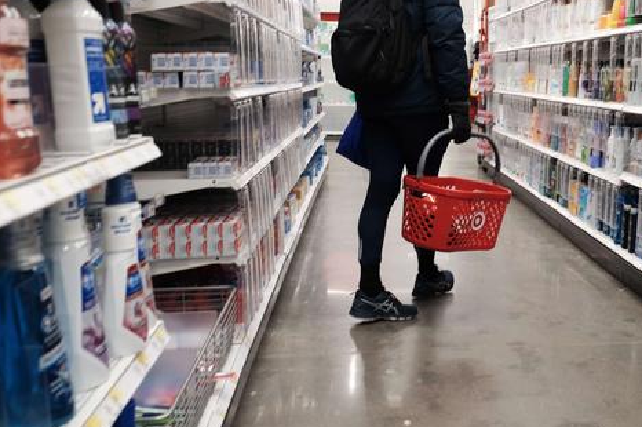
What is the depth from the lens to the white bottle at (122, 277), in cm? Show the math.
Edge pixels: (118, 176), (129, 356)
Physical span across the line of sight: about 34.3 cm
Apparent span = sqrt((129 - 118)^2 + (356 - 176)^2) = 180 px
Focal length: about 690 px
Distance = focal length * physical span / apparent span = 690 * 34.3 / 180 = 131.5 cm
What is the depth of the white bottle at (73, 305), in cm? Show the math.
Edge pixels: (62, 201), (91, 389)
Physical span across the line of sight: about 30.9 cm
Apparent span = sqrt((91 - 62)^2 + (389 - 201)^2) = 190 px
Distance = focal length * physical span / apparent span = 690 * 30.9 / 190 = 112.2 cm
